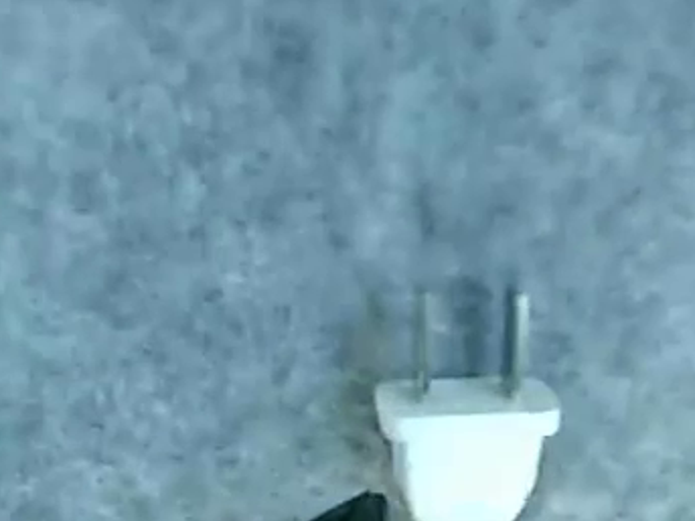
- Tell me how far into the scene the white two-prong plug at 467,440 sits, measured from the camera.
- approx. 11.0 cm
- At what distance from the camera does point 67,416 appear?
- approx. 12.8 cm
- Please estimate how far the white two-prong plug at 467,440 lies from point 67,416.
- approx. 5.5 cm
- Give the depth of point 329,155 relative to the camera.
- approx. 12.0 cm
- If I drew a straight line from point 329,155 to point 580,513, how long would it be?
- approx. 6.5 cm
- Report the depth value at point 94,329.
- approx. 12.5 cm
